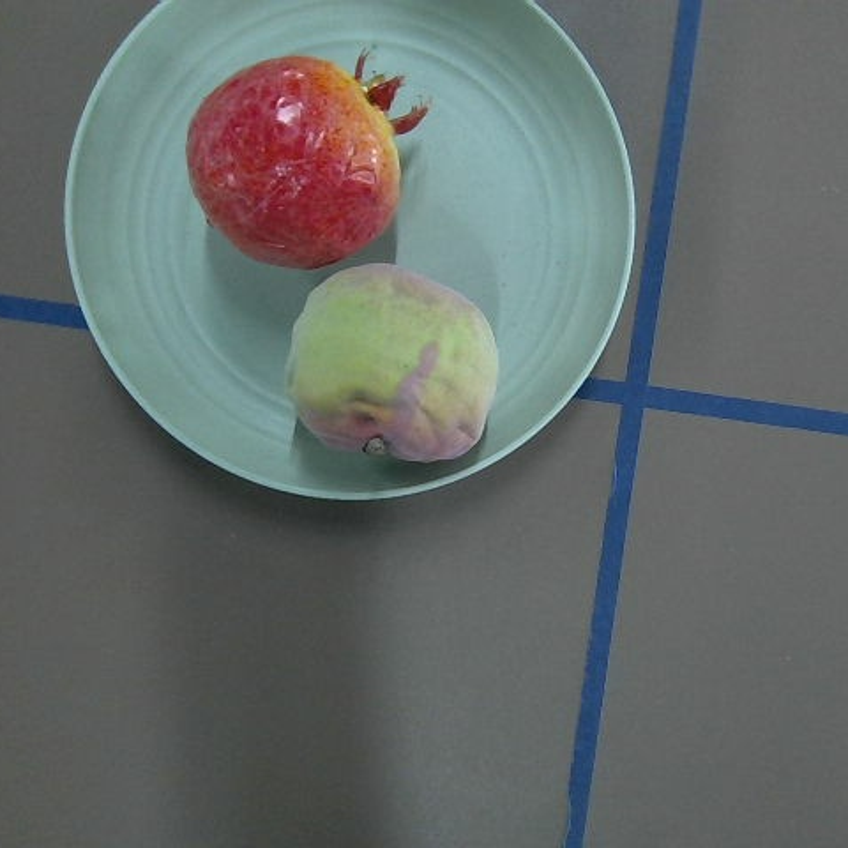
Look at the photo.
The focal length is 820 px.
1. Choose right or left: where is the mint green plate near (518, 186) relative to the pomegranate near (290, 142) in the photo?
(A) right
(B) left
A
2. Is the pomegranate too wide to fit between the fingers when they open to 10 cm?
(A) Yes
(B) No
B
